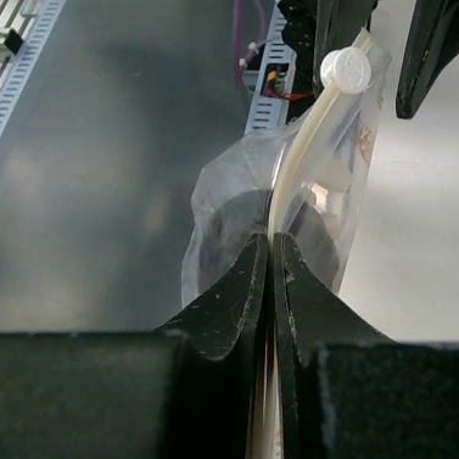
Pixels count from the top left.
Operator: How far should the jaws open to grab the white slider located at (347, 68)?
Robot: 1.6 centimeters
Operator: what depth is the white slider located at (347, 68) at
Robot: 15.6 centimeters
